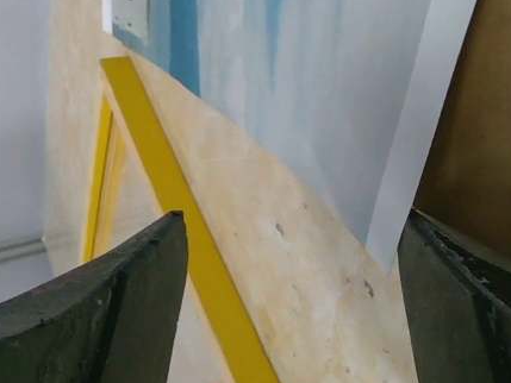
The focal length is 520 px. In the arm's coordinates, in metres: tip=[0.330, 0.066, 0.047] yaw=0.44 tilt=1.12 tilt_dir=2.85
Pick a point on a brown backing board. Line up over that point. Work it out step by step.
Brown backing board: pixel (497, 176)
Where the gripper would land: (371, 204)
Error right in the picture ≈ 0.044 m
Error up in the picture ≈ 0.019 m
Picture right, in the arm's axes = (cos(yaw), sin(yaw)) = (cos(0.44), sin(0.44)) = (0.905, 0.426)
Picture up, in the arm's axes = (-sin(yaw), cos(yaw)) = (-0.426, 0.905)
Move = error right * picture right + error up * picture up = 0.044 * (0.905, 0.426) + 0.019 * (-0.426, 0.905) = (0.032, 0.036) m
Target = tip + move = (0.330, 0.066) + (0.032, 0.036) = (0.362, 0.102) m
Length of the move = sqrt(0.032^2 + 0.036^2) = 0.048 m
Lined up before moving (within 0.02 m)? 0.048 >= 0.02, so no
